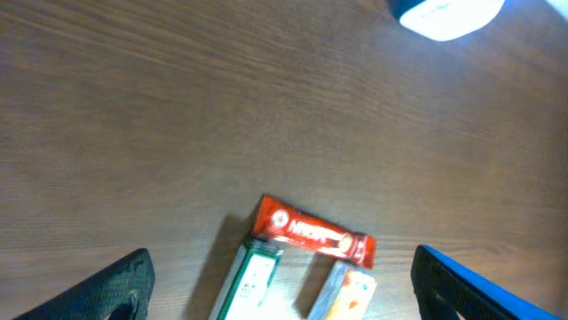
Query: What distance separates pixel [310, 258] from the camera? Roughly is fine.
Result: 29 cm
Query: How far does pixel [310, 258] sit from pixel [457, 90]? Roughly is fine.
Result: 29 cm
Query: Which is the more distant of pixel [27, 41] and pixel [520, 231]?
Result: pixel [520, 231]
Query: Answer this for the image: pixel [111, 278] closer to the camera than pixel [193, 124]? Write 1 for yes and 0 for no.
Result: 1
Query: Which sits closer to the camera, pixel [177, 265] or pixel [457, 90], in this frame?
Result: pixel [177, 265]
Query: How far is pixel [193, 124] away from pixel [520, 231]? Roughly is fine.
Result: 60 cm
